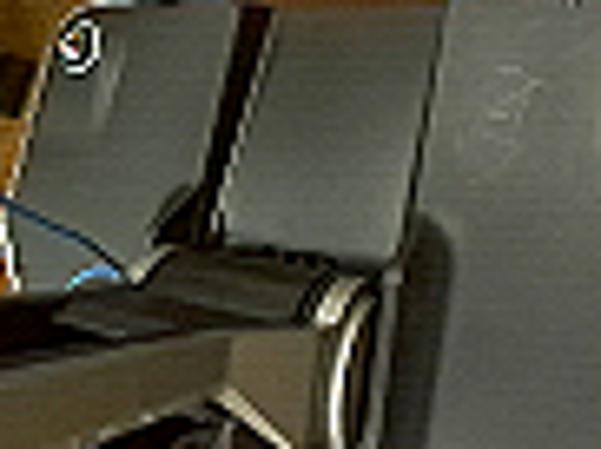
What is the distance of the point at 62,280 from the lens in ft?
1.90

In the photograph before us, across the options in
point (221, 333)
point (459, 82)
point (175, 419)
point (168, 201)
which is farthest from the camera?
point (168, 201)

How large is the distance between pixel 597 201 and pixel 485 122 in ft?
0.31

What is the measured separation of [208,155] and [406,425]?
27.9 centimetres

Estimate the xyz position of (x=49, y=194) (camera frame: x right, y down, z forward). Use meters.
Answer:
(-0.248, -0.030, 0.607)

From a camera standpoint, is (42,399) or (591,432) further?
(591,432)

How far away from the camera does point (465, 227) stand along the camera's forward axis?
421 mm

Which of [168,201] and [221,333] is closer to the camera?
[221,333]

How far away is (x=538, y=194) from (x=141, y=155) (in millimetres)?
351

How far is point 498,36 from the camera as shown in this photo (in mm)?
436

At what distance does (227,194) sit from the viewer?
0.55 metres

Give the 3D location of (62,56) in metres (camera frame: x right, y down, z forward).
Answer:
(-0.243, -0.173, 0.618)

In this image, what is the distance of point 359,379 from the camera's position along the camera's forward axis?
14.89 inches

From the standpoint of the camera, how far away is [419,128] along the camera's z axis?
48.7 centimetres

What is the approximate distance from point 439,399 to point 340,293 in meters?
0.11

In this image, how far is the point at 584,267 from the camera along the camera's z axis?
39.1cm

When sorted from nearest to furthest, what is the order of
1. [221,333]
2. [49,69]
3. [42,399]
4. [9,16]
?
[42,399] < [221,333] < [49,69] < [9,16]

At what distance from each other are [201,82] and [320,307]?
27.3 centimetres

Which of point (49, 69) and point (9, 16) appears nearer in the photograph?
point (49, 69)

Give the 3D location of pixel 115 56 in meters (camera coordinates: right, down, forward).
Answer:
(-0.183, -0.168, 0.596)

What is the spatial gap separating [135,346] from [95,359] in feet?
0.08

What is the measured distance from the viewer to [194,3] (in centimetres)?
56.7

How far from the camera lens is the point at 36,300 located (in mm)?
314
